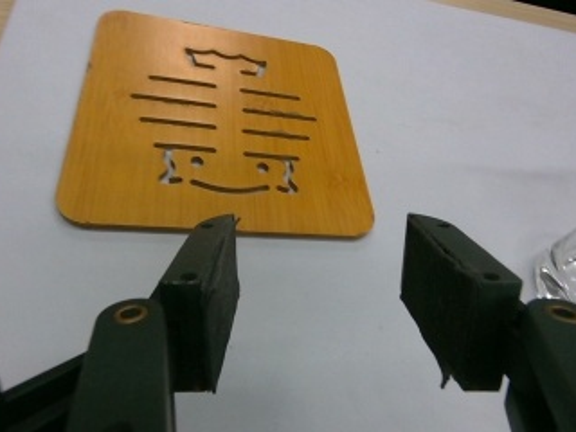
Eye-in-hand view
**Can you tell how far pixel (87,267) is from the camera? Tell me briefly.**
Somewhere near 146 millimetres.

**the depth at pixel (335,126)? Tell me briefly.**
About 220 millimetres from the camera.

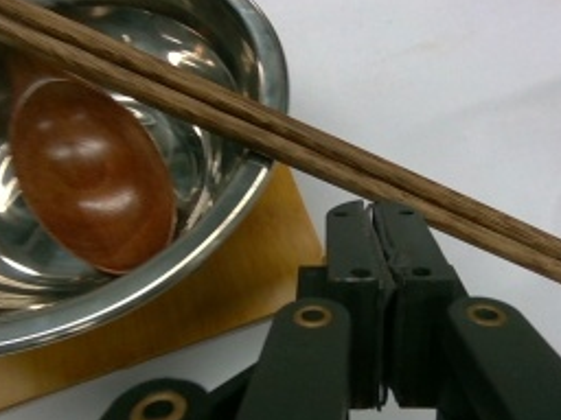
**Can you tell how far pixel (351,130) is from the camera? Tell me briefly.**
Somewhere near 186 millimetres.

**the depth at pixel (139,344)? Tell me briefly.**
About 148 millimetres from the camera.

